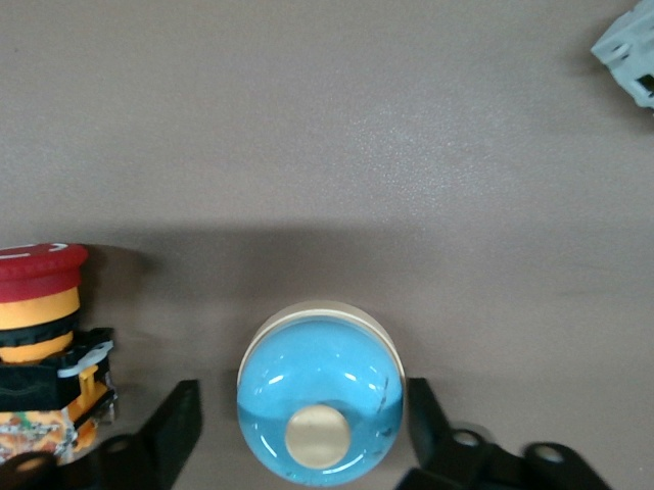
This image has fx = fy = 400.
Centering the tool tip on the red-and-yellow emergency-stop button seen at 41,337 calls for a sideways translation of 3.4 inches left.
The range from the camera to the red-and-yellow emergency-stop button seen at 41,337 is 5.2 inches.
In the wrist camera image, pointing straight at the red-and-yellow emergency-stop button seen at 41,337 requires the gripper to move up.
